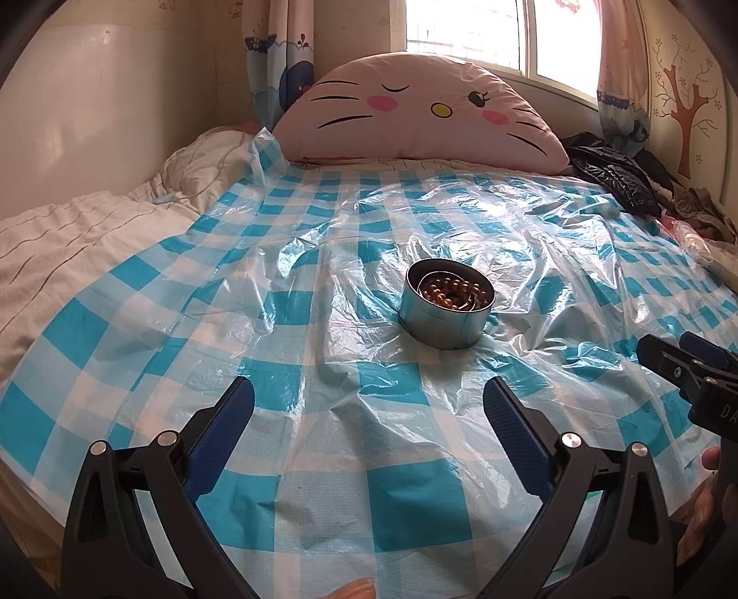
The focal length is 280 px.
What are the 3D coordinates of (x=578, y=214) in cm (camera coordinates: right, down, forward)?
(52.7, -21.2, 53.9)

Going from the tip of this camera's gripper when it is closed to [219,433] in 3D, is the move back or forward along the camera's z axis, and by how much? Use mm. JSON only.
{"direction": "back", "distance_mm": 54}

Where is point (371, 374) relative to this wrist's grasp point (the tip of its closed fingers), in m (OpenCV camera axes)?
(0.004, 0.025, 0.095)

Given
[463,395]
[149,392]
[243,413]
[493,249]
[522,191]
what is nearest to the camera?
[243,413]

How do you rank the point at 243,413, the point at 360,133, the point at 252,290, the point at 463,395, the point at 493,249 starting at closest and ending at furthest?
the point at 243,413, the point at 463,395, the point at 252,290, the point at 493,249, the point at 360,133

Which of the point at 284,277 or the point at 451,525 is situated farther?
the point at 284,277

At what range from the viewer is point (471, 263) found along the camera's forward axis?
384 millimetres

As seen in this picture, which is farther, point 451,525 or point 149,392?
point 149,392

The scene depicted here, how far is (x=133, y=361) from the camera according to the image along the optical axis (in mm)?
179

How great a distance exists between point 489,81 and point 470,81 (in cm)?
8.7

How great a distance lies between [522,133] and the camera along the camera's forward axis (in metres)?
0.757

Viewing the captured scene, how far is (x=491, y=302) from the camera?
260mm

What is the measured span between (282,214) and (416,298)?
1.290 ft

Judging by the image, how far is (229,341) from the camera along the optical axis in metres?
0.247

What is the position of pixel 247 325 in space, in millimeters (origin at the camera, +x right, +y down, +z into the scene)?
(-122, 26, 273)

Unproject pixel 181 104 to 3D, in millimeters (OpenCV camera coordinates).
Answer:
(-664, -703, 675)

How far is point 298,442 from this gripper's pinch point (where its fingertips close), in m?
0.090

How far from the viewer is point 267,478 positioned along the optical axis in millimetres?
146

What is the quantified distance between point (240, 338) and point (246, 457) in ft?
0.416

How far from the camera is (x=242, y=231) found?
45.6cm

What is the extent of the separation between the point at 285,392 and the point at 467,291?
0.695 feet

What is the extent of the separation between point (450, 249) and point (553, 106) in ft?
3.921

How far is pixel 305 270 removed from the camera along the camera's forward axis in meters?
0.365

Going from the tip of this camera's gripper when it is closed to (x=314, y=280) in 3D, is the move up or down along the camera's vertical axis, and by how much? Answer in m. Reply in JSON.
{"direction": "up", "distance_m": 0.059}

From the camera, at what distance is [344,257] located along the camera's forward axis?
0.381 metres

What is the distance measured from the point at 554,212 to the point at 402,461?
70.4cm

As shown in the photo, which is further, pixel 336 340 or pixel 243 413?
pixel 336 340
